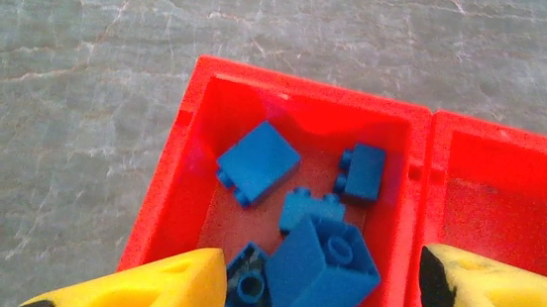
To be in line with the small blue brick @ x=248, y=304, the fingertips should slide 3.4 centimeters to the left.
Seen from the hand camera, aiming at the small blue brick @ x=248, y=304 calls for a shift down.
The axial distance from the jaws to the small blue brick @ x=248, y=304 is 6.4 centimeters.
